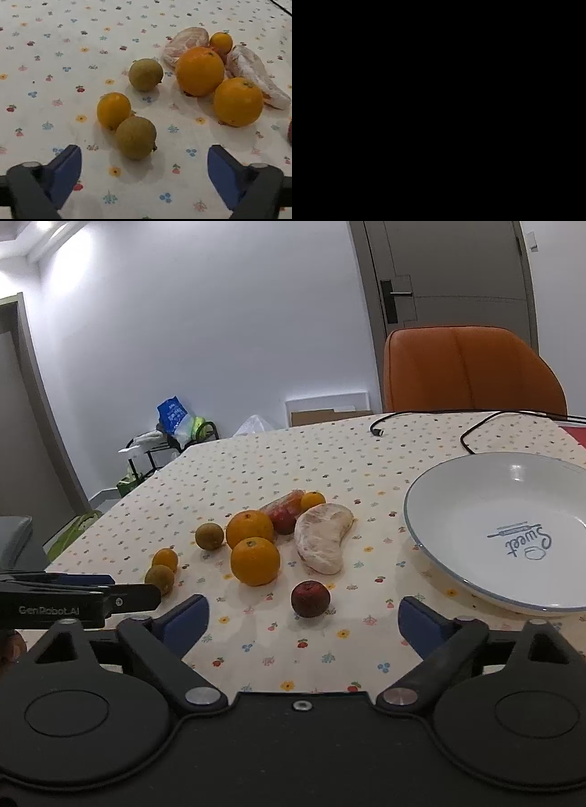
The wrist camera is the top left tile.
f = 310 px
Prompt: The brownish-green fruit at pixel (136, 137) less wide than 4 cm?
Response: Yes

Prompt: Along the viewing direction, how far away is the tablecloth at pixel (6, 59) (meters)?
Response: 0.25 m

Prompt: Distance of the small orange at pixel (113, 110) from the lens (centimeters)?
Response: 20 cm

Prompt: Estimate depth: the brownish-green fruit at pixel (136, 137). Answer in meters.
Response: 0.18 m

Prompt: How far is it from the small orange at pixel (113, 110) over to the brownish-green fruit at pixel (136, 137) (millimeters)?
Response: 26 mm

